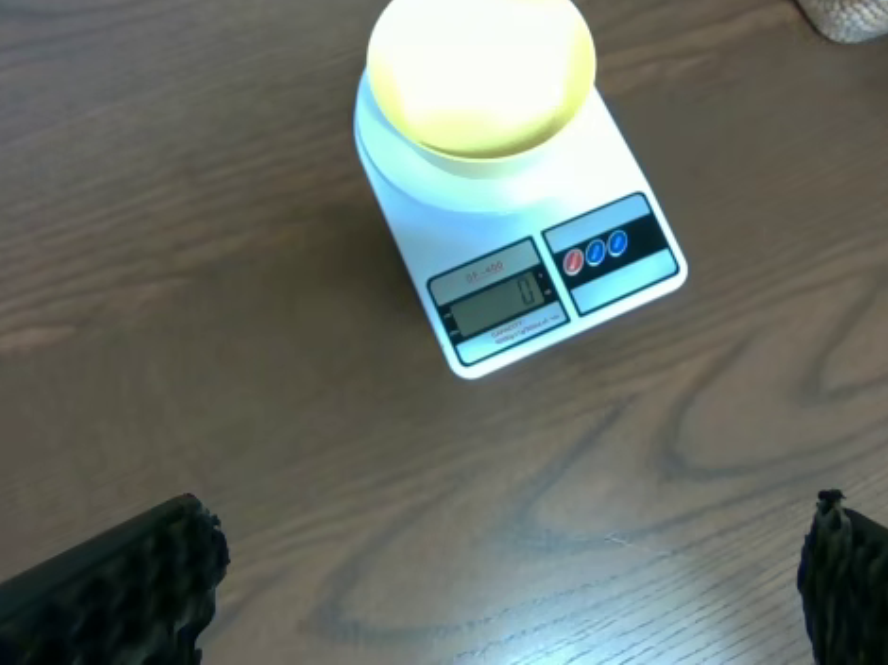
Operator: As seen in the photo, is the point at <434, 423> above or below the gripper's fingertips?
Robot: above
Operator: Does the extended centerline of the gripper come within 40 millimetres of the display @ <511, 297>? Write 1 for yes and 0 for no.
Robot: 0
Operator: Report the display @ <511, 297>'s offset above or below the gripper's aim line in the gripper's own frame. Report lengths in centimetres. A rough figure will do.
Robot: down by 7 centimetres
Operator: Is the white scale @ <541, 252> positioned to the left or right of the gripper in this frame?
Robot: right
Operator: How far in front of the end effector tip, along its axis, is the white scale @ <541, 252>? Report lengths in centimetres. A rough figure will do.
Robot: 27 centimetres
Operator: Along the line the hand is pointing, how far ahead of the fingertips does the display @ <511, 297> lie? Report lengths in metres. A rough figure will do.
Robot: 0.25 metres
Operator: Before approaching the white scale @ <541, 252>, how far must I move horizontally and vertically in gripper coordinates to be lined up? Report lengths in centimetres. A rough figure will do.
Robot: right by 1 centimetre / down by 5 centimetres
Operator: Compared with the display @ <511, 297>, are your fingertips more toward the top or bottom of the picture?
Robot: bottom
